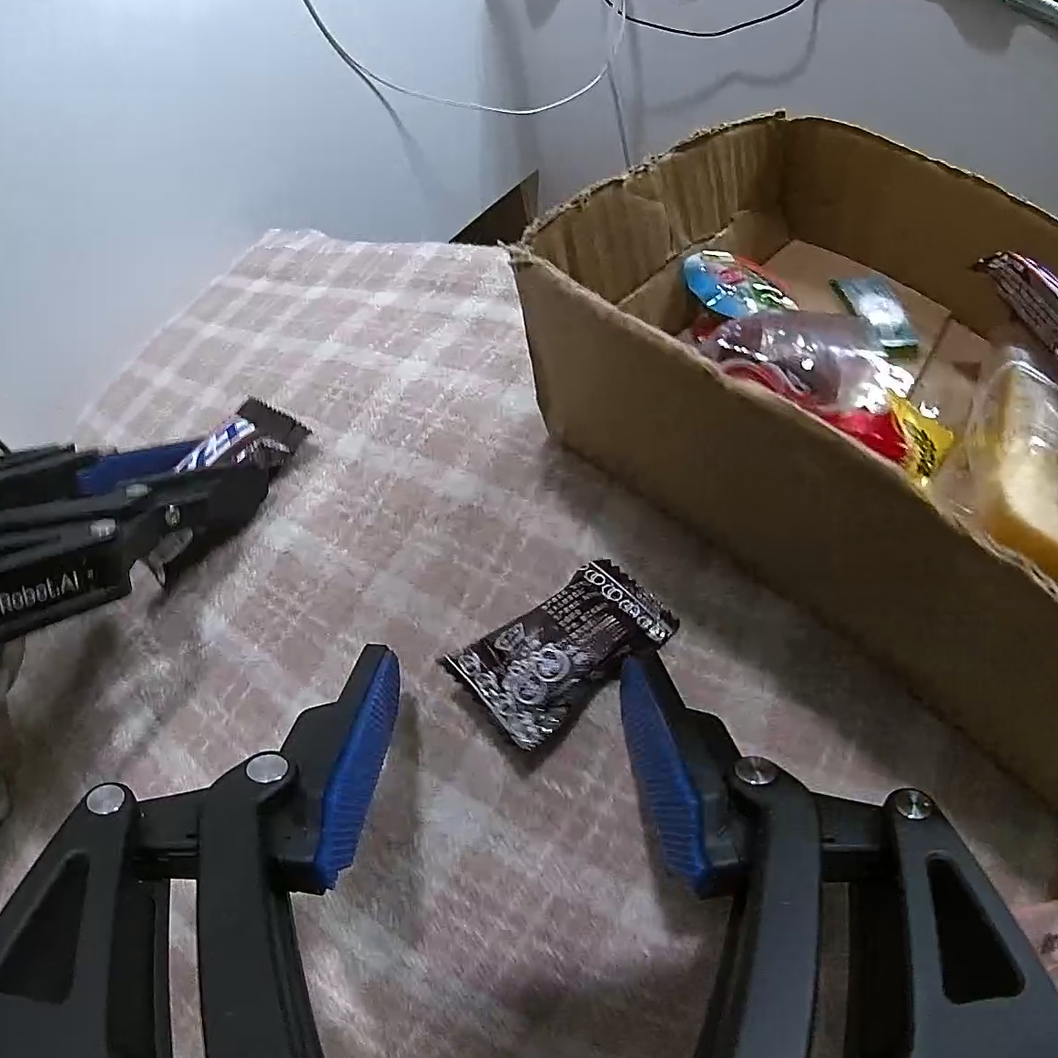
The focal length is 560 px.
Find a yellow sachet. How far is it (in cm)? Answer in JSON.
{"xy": [920, 437], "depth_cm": 12.5}
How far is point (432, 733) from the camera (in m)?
0.127
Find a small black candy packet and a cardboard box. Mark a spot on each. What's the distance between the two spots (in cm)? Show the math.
Small black candy packet: at (560, 665), depth ≈ 12.4 cm
Cardboard box: at (774, 492), depth ≈ 9.7 cm
Gap in the image plane ≈ 5.4 cm
Depth gap = 12.4 - 9.7 = 2.7 cm
Straight-line distance = √(gap in the image plane² + depth gap²) = √(5.4² + 2.7²) = 6.0 cm
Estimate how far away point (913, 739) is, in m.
0.098
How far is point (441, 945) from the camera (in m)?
0.097
